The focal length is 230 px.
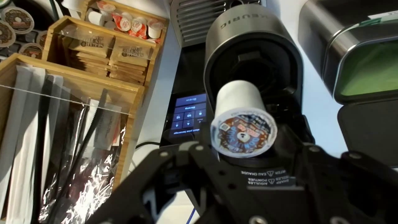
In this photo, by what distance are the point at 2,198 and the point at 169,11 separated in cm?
44.1

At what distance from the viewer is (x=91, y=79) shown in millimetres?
306

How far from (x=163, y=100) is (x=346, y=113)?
17.65 inches

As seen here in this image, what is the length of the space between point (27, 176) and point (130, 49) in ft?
0.794

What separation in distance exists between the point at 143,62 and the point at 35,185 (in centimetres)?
23.9

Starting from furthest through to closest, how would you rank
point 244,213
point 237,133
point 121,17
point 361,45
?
point 121,17 → point 361,45 → point 237,133 → point 244,213

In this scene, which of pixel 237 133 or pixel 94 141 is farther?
pixel 94 141

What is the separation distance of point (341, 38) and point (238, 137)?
0.306m

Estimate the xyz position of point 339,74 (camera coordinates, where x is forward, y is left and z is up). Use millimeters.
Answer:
(360, -218, 61)

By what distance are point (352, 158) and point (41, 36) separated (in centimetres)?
58.7

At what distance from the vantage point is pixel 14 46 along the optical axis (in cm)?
43.2

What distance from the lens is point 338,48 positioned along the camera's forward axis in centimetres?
35.6

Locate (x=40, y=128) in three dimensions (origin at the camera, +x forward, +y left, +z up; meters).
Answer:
(0.301, 0.212, -0.020)

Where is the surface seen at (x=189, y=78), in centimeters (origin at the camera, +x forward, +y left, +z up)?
(43.6, 2.2, 6.6)

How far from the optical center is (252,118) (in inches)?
6.04

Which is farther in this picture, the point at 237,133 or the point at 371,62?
the point at 371,62

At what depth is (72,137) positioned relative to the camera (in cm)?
32.0

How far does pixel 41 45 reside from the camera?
486mm

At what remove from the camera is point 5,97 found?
28.2cm

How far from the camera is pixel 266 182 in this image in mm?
221

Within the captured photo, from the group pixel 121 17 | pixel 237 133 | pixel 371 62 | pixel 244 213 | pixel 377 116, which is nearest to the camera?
pixel 244 213

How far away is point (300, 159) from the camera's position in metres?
0.121

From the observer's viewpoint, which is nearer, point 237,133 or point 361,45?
point 237,133
